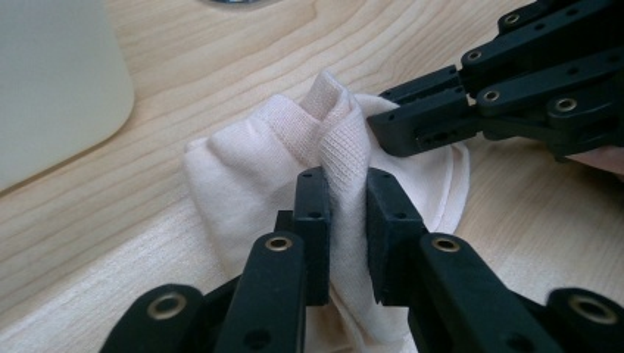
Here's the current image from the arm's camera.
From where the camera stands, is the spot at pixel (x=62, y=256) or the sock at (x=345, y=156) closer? the sock at (x=345, y=156)
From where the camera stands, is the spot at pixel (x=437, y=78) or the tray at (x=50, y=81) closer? the tray at (x=50, y=81)
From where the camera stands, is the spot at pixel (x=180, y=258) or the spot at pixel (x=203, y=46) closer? the spot at pixel (x=180, y=258)
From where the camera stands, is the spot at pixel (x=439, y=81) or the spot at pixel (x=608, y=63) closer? the spot at pixel (x=608, y=63)
